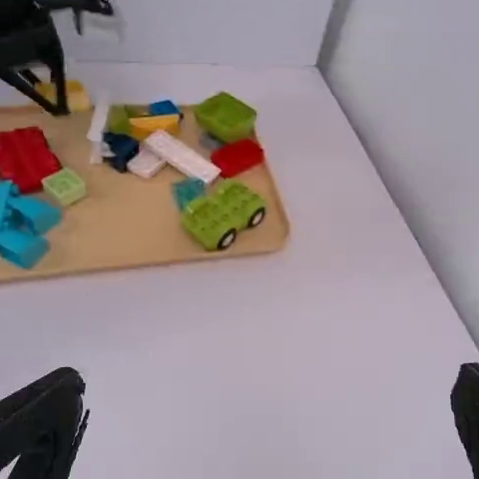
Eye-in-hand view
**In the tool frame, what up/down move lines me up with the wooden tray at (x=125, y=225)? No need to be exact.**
Down 10 cm.

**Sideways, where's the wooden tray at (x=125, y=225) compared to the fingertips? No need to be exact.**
Left 16 cm.

